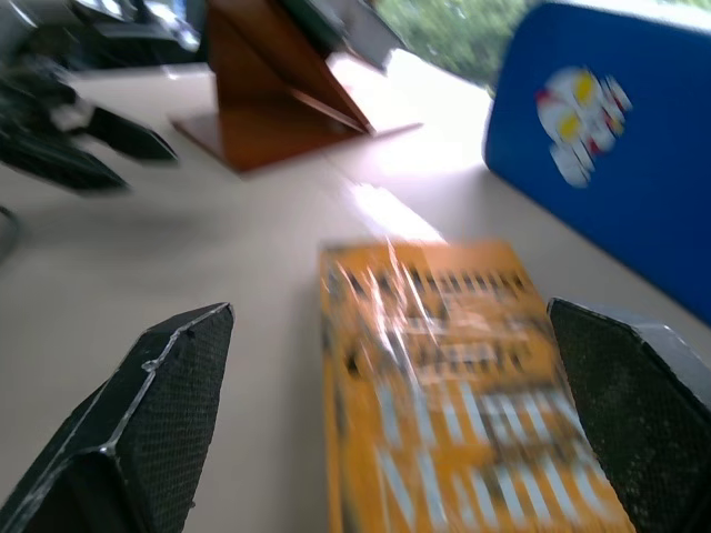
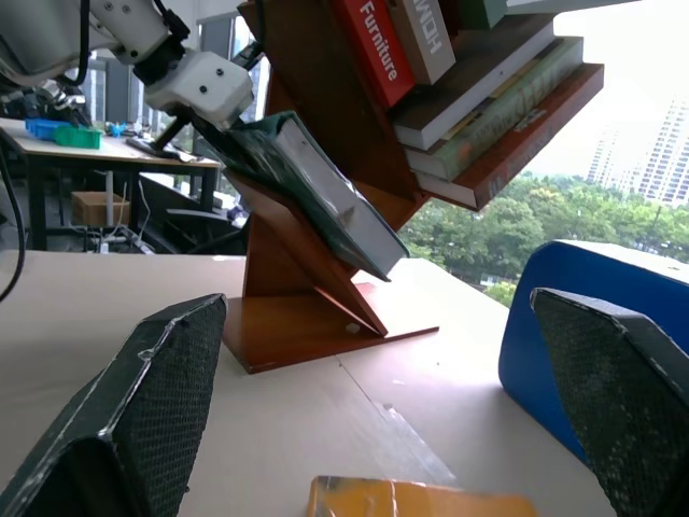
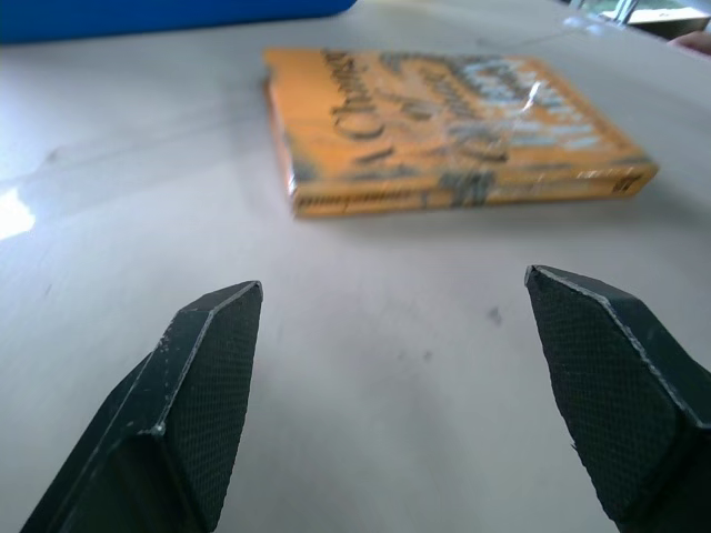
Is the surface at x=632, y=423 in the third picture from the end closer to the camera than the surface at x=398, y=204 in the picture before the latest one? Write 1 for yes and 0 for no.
1
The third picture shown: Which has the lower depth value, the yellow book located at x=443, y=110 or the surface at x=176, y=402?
surface at x=176, y=402
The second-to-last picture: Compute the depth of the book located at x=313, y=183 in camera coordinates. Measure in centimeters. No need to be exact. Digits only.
33
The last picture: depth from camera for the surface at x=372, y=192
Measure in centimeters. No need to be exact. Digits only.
21
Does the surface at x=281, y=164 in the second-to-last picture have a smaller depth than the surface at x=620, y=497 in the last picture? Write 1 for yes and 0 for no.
0
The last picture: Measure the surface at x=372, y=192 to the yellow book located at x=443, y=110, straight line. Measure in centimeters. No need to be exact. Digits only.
9
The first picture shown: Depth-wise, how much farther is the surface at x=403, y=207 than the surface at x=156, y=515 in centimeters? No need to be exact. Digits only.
35
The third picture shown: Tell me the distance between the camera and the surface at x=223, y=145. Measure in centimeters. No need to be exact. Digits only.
24
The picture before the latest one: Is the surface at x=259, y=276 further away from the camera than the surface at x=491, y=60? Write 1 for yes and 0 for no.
1
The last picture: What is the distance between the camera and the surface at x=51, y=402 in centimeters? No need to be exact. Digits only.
13
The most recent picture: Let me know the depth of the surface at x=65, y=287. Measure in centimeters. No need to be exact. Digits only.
16
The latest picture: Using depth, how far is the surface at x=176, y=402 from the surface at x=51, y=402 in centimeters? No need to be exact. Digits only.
10
